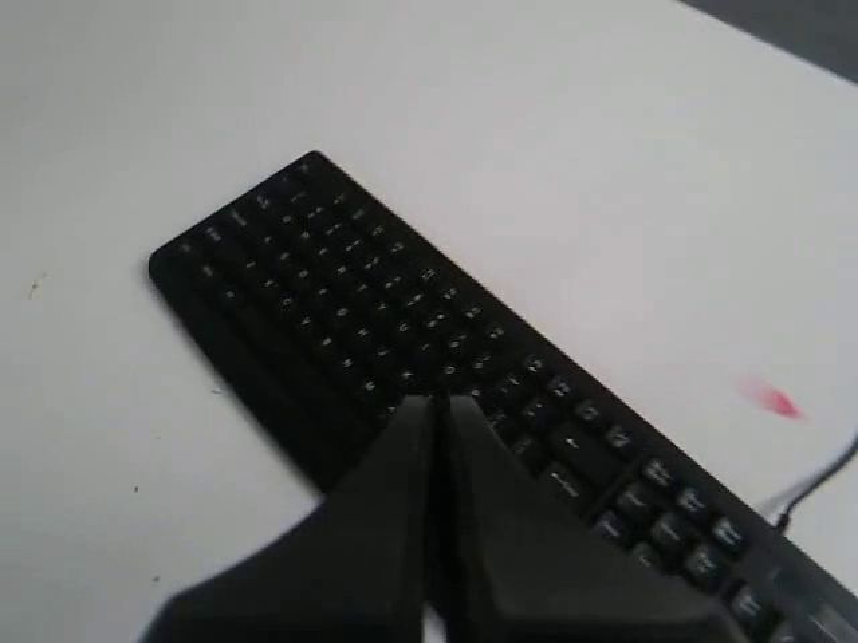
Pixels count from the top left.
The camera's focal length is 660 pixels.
Query: How much left-right adjustment before the fingers are lined up with the keyboard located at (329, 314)? No need to be exact. Answer in a sentence.
Result: Measured left/right from the fingertips, the keyboard sits 6 cm left.
Query: How far in front of the end effector tip, along its axis, is the keyboard? No need to be exact. Answer in a sentence.
Result: Depth-wise, along the approach, the keyboard lies in front of the fingers by 25 cm.
